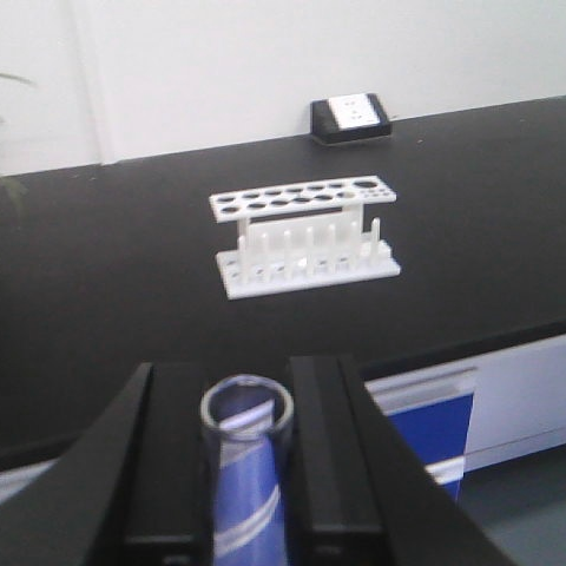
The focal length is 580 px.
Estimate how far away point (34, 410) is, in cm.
53.9
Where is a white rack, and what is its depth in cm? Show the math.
Location: (320, 250)
Opposite edges: (300, 183), (314, 287)
Apparent size = sqrt((314 - 300)**2 + (287 - 183)**2) = 105 px
Real size ~ 13.5 cm
Distance from the camera = focal length * real size / apparent size = 580 * 13.5 / 105 = 74.6 cm
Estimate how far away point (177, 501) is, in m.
0.082
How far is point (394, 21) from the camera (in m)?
1.196
